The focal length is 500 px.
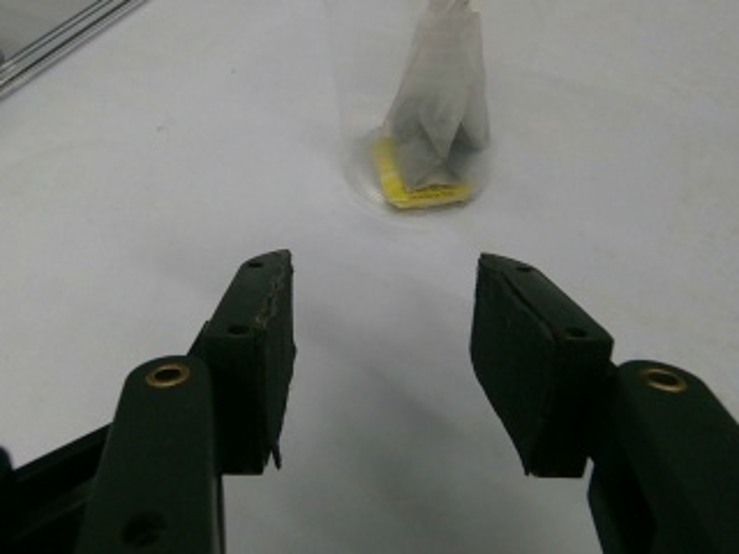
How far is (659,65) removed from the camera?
212 mm

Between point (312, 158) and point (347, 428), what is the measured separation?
3.82 inches

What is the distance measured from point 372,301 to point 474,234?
0.040 meters

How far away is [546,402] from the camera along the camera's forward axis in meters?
0.074

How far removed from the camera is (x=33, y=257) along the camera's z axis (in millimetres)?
149

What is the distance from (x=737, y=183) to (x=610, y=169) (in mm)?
40

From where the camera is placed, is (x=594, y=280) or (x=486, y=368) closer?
(x=486, y=368)

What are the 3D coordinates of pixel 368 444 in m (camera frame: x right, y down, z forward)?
(0.000, 0.040, 0.119)

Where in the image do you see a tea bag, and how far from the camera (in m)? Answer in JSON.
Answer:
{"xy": [437, 105], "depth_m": 0.144}

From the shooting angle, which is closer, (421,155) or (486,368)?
(486,368)

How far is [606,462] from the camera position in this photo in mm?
70

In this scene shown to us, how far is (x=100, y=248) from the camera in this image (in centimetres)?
15.2

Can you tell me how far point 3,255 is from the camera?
0.149 meters

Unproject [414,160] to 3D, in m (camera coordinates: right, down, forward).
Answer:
(0.014, -0.037, 0.159)

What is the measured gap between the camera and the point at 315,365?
5.12 inches

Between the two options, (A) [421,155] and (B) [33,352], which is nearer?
(B) [33,352]

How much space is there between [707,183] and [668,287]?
0.050 m

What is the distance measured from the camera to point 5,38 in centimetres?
19.4
